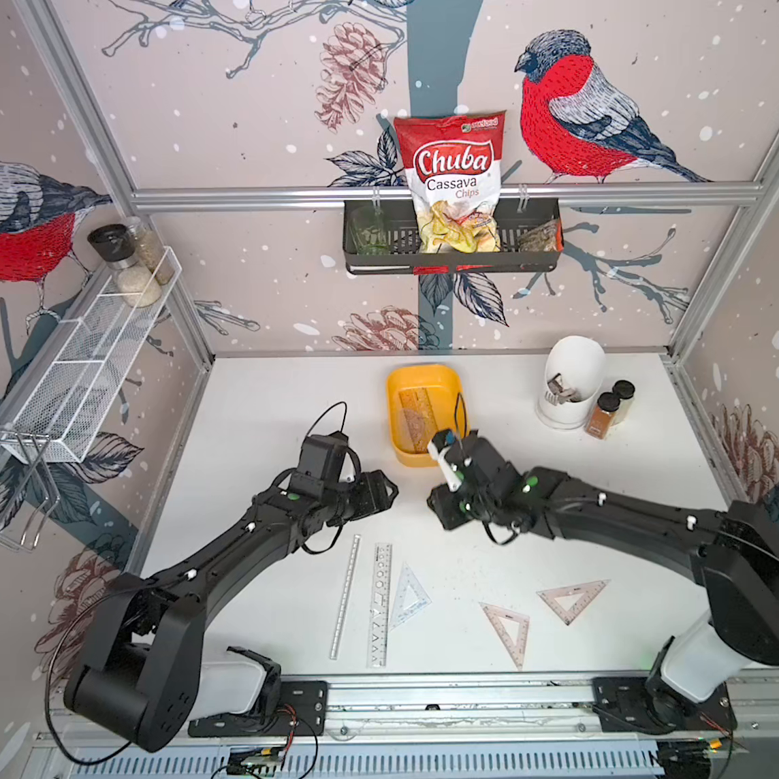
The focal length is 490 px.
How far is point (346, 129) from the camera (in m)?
0.89
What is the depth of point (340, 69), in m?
0.81
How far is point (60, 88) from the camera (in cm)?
78.2
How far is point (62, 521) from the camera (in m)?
0.80
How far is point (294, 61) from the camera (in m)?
0.80
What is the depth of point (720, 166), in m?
0.93
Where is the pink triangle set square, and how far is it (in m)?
(517, 646), 0.802 m
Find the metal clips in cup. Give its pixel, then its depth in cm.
(558, 393), 104.7 cm
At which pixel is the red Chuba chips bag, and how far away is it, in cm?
(452, 162), 81.7 cm
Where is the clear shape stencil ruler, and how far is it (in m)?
(381, 595), 0.856 m
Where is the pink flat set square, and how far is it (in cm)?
(587, 591), 85.8 cm
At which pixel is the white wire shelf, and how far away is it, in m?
(94, 360), 0.790 m
